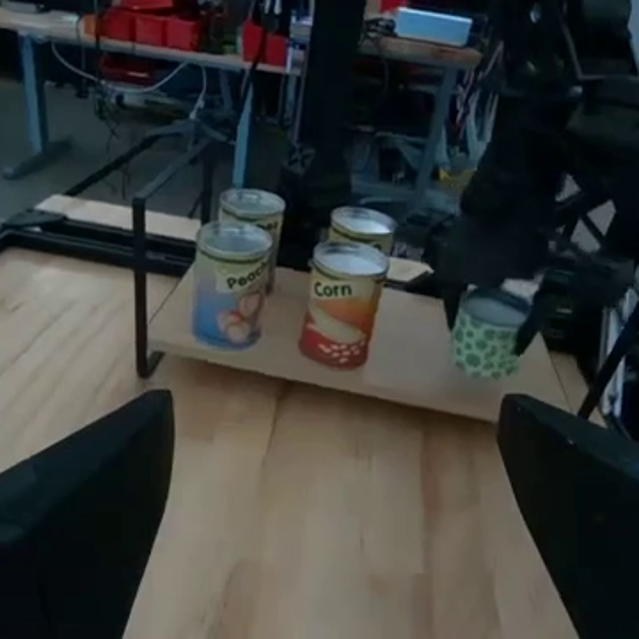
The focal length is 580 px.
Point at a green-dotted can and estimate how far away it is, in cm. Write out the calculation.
Pixel: (492, 311)
Edge pixels: (455, 327), (515, 339)
Size in pixels = sqrt((515 - 455)**2 + (339 - 327)**2) = 61 px
Physical size ~ 4.9 cm
Depth = focal length * physical size / size in pixels = 580 * 4.9 / 61 = 46.6 cm
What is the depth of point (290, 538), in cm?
43.1
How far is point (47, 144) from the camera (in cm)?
370.5
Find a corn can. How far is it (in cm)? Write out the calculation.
Pixel: (350, 265)
Edge pixels: (330, 364), (354, 244)
Size in pixels = sqrt((354 - 330)**2 + (364 - 244)**2) = 122 px
Physical size ~ 11.2 cm
Depth = focal length * physical size / size in pixels = 580 * 11.2 / 122 = 53.2 cm
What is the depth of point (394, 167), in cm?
356.6
